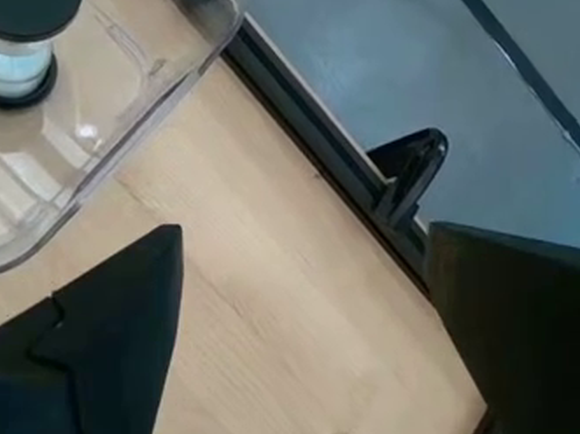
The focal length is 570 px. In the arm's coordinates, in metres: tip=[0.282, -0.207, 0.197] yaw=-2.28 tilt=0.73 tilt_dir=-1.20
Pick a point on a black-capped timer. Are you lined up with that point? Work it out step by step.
Black-capped timer: pixel (18, 7)
Where the gripper would land if it went straight down: (119, 288)
Error right in the picture ≈ -0.062 m
Error up in the picture ≈ 0.095 m
Picture right, in the arm's axes = (cos(yaw), sin(yaw)) = (cos(-2.28), sin(-2.28)) = (-0.651, -0.759)
Picture up, in the arm's axes = (-sin(yaw), cos(yaw)) = (0.759, -0.651)
Move = error right × picture right + error up × picture up = -0.062 × (-0.651, -0.759) + 0.095 × (0.759, -0.651) = (0.112, -0.015) m
Goal = tip + move = (0.282, -0.207) + (0.112, -0.015) = (0.394, -0.222) m
Distance to move = √(0.112² + (-0.015)²) = 0.113 m
Lined up (within 0.02 m)? 0.113 ≥ 0.02, so no
